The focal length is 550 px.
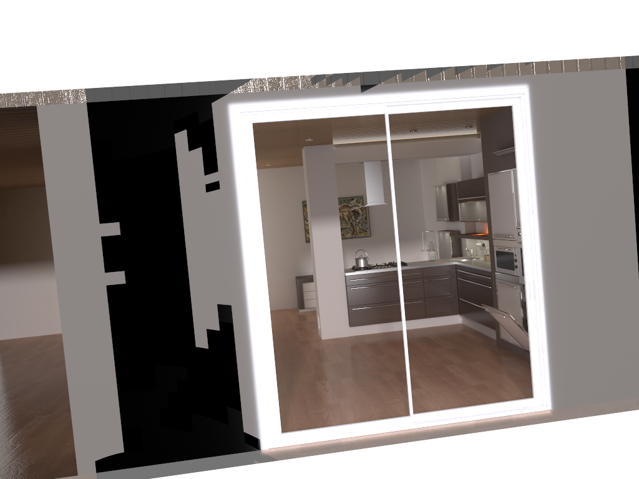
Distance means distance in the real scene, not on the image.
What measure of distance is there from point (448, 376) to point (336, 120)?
2856mm

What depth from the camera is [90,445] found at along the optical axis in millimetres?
4063

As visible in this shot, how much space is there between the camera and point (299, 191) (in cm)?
1058

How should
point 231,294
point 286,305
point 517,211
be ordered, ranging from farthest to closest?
1. point 286,305
2. point 517,211
3. point 231,294

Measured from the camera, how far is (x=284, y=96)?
415cm

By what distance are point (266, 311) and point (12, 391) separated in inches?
163

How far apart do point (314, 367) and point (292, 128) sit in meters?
2.71

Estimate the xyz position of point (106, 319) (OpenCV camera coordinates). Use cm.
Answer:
(-156, 59, 405)

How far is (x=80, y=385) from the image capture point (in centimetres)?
404

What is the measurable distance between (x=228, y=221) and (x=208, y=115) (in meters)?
0.80

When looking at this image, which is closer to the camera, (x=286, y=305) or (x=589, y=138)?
(x=589, y=138)

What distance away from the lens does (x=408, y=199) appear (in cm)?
1084

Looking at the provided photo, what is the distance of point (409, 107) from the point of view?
4324 mm

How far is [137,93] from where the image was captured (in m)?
4.02

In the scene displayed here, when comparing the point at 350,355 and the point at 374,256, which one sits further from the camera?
the point at 374,256

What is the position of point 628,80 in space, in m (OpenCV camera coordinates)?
(2.50, -1.29, 4.48)

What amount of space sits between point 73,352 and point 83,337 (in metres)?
0.14

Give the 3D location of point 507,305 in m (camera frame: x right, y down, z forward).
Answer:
(2.13, 0.75, 6.27)

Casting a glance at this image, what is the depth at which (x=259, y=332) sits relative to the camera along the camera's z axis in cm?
419

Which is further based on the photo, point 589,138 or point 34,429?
point 34,429

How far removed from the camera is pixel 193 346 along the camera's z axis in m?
4.13

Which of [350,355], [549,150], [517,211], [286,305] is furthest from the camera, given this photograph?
[286,305]

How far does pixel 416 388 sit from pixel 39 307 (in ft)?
25.2
